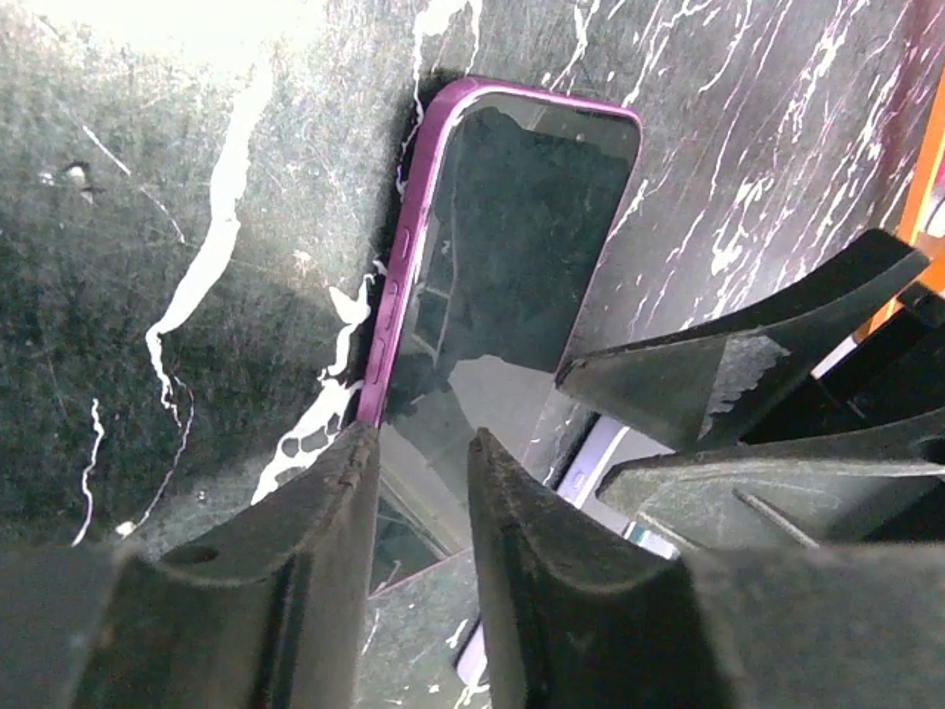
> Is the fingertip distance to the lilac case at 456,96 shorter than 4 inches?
Yes.
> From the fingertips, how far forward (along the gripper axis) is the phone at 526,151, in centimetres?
4.6 centimetres or so.
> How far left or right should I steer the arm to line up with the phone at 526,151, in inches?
0.9 inches right or so.
